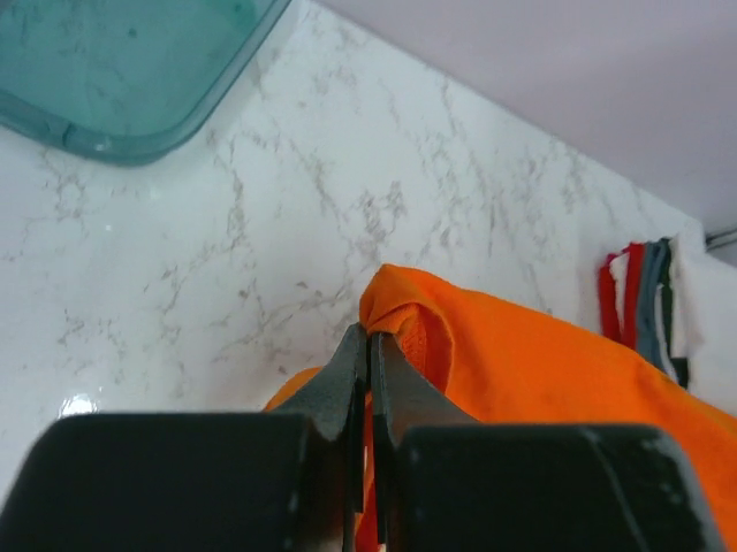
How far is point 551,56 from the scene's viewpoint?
2.040 ft

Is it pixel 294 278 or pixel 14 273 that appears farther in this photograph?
pixel 294 278

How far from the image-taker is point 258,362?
43.7 centimetres

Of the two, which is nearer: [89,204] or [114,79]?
[89,204]

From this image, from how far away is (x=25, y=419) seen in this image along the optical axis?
1.138 feet

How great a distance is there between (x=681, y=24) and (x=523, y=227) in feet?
1.010

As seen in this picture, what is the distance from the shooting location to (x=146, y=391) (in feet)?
1.273

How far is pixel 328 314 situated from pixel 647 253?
0.438 metres

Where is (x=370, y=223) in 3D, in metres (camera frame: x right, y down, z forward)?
(-0.006, -0.064, 0.540)

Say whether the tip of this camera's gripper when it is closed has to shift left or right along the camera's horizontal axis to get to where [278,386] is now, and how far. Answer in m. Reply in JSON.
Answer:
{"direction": "left", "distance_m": 0.093}

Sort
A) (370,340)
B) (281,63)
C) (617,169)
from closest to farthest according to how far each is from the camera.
(370,340)
(281,63)
(617,169)

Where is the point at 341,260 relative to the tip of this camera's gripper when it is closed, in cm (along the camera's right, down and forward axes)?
(-3.6, -3.8, 36.0)

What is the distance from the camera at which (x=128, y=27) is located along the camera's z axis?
1.558 ft

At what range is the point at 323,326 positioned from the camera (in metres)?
0.477

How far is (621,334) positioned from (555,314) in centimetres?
8.9

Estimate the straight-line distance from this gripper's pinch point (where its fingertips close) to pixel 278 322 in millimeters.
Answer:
324

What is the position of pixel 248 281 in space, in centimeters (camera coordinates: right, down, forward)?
(-12.8, 0.4, 45.6)

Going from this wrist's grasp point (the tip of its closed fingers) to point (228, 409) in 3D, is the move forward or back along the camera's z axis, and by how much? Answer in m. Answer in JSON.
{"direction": "forward", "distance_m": 0.264}

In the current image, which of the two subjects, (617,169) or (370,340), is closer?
(370,340)

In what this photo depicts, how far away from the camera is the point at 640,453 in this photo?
32 millimetres

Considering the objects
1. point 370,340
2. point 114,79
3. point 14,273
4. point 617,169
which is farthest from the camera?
point 617,169

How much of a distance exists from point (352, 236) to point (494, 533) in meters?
0.501

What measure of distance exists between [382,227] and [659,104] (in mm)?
471

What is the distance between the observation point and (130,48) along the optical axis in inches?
18.48

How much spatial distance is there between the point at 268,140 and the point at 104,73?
0.566 feet

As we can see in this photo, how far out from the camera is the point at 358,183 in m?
0.549

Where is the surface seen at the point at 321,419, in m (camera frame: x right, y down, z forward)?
(-0.009, 0.023, 0.073)
